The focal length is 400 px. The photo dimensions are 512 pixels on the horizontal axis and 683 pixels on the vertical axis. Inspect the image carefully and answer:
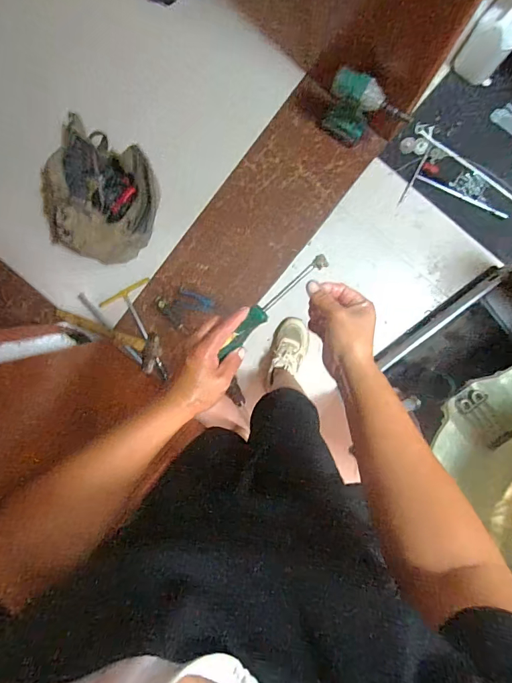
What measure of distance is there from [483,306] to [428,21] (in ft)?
2.17

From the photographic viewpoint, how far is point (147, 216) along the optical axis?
1058mm

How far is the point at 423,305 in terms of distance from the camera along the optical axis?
1.13m

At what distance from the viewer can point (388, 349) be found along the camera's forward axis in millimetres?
1163

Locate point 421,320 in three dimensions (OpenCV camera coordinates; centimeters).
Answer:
(46.9, -5.9, 113.4)

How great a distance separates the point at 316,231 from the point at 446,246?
0.35 m

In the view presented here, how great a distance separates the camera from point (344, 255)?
1140 millimetres

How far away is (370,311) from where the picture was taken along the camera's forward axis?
43.8 cm

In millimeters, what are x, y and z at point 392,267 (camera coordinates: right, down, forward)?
(386, -209, 1130)

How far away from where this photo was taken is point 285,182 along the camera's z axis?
107.6cm

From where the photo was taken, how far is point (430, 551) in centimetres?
31.1

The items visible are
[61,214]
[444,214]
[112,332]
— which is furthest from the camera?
[112,332]

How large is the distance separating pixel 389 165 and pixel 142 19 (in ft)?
2.44

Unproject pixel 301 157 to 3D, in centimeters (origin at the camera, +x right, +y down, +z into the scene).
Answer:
(11.9, -48.6, 105.2)

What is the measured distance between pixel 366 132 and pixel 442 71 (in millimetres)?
208

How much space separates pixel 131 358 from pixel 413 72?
3.372 ft

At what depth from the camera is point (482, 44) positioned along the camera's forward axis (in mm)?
847

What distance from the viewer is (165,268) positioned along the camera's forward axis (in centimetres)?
116.7

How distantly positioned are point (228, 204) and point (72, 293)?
0.53 meters

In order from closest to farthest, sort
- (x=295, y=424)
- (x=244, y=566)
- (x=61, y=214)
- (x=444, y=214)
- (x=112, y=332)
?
(x=244, y=566) < (x=295, y=424) < (x=61, y=214) < (x=444, y=214) < (x=112, y=332)

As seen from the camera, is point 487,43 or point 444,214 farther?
point 444,214

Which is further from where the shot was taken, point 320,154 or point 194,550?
point 320,154

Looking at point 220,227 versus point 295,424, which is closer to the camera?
point 295,424
